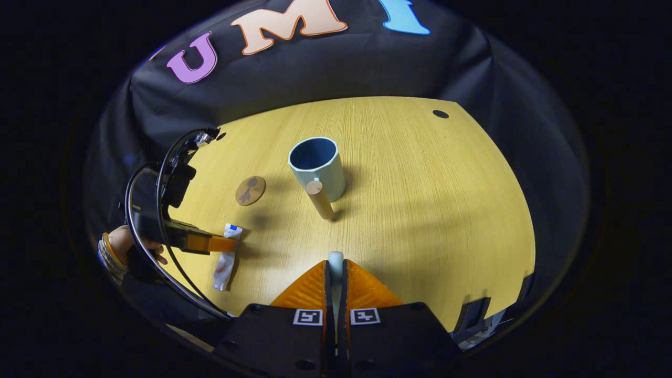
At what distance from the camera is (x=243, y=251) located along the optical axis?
0.26 meters

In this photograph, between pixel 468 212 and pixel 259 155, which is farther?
pixel 259 155

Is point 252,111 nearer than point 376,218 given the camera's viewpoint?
No

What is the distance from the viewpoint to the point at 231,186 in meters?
0.37

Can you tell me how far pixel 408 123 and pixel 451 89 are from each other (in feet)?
1.21

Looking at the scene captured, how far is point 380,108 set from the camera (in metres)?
0.45

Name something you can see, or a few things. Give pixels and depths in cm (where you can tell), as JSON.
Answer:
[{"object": "cup", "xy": [318, 167]}, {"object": "toothbrush", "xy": [335, 259], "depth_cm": 13.2}]

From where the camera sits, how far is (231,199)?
344mm

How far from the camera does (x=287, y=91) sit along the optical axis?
0.51 metres

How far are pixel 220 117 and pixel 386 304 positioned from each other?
900 millimetres

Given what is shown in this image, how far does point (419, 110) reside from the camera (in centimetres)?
40.8

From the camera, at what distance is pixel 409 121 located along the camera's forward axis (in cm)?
38.1

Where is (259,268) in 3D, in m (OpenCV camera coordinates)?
(-0.128, 0.142, 0.241)

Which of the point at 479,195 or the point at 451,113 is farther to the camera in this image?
the point at 451,113

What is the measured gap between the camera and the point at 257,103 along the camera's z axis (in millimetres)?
550

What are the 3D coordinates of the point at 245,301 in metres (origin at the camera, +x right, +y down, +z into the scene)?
(-0.155, 0.212, 0.205)

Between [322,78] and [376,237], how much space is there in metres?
0.59

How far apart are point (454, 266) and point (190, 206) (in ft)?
2.09
